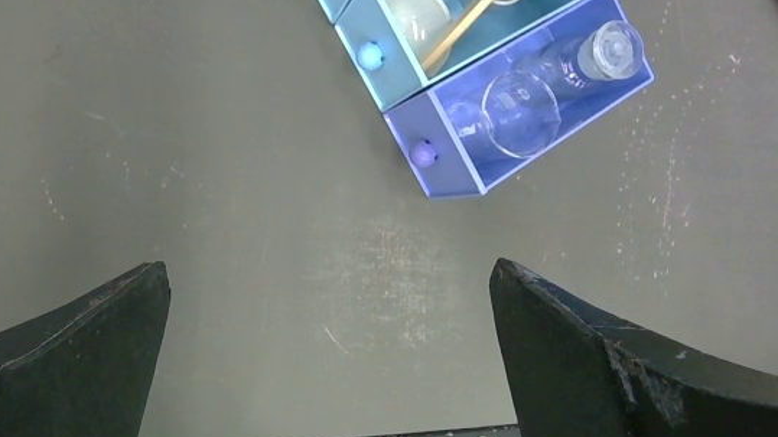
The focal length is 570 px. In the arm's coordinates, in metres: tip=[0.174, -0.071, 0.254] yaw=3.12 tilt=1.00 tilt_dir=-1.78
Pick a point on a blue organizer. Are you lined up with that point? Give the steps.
Blue organizer: pixel (420, 124)
Going straight down, the gripper lands at: (232, 267)
Error right in the picture ≈ 0.118 m
Error up in the picture ≈ 0.095 m
Picture right, in the arm's axes = (cos(yaw), sin(yaw)) = (cos(3.12), sin(3.12)) = (-1.000, 0.022)
Picture up, in the arm's axes = (-sin(yaw), cos(yaw)) = (-0.022, -1.000)
Move = error right * picture right + error up * picture up = 0.118 * (-1.000, 0.022) + 0.095 * (-0.022, -1.000) = (-0.120, -0.092) m
Goal = tip + move = (0.174, -0.071) + (-0.120, -0.092) = (0.054, -0.163) m
Distance to move = sqrt((-0.120)^2 + (-0.092)^2) = 0.151 m
Lined up (within 0.02 m)? 0.151 >= 0.02, so no
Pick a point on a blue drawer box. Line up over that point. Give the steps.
Blue drawer box: pixel (368, 23)
Going straight down, the gripper lands at: (232, 267)
Error right in the picture ≈ 0.081 m
Error up in the picture ≈ 0.160 m
Picture right, in the arm's axes = (cos(yaw), sin(yaw)) = (cos(3.12), sin(3.12)) = (-1.000, 0.022)
Picture up, in the arm's axes = (-sin(yaw), cos(yaw)) = (-0.022, -1.000)
Move = error right * picture right + error up * picture up = 0.081 * (-1.000, 0.022) + 0.160 * (-0.022, -1.000) = (-0.085, -0.158) m
Goal = tip + move = (0.174, -0.071) + (-0.085, -0.158) = (0.089, -0.229) m
Distance to move = sqrt((-0.085)^2 + (-0.158)^2) = 0.179 m
Already lined up (within 0.02 m)? 0.179 >= 0.02, so no
